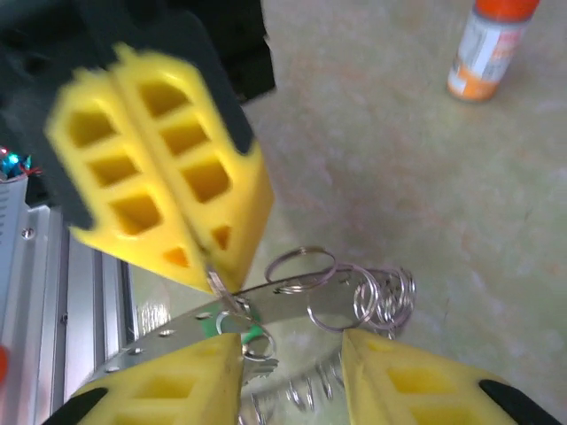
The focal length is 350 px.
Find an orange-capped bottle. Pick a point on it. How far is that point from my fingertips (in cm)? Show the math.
Where the fingertips would meet: at (292, 348), depth ≈ 9.3 cm
Orange-capped bottle: at (487, 49), depth ≈ 32.6 cm
Ahead = object depth - fingertip depth = 32.6 - 9.3 = 23.3 cm
Right of the fingertips ≈ 19.1 cm
Down from the fingertips ≈ -19.3 cm
Total distance = √(ahead² + right² + down²) = √(23.3² + 19.1² + (-19.3)²) = 35.8 cm
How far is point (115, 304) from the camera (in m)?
0.28
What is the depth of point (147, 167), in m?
0.09
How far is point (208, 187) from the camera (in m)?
0.09
